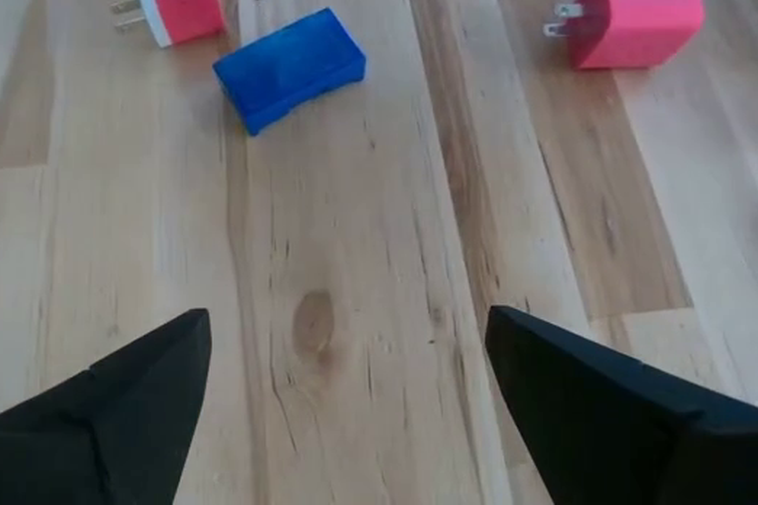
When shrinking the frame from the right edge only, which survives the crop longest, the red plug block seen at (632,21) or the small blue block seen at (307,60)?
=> the small blue block
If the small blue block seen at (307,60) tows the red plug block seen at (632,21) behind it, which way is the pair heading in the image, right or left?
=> left
